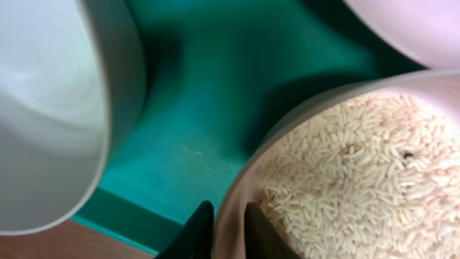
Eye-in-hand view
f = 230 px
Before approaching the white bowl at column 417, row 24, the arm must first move 6.7 cm right and 7.0 cm up.
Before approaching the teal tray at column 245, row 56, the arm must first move 0.7 cm right and 5.8 cm up.
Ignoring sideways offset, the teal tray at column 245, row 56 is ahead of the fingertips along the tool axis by 3.2 cm.
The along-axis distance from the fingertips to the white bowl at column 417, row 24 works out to 1.8 cm.
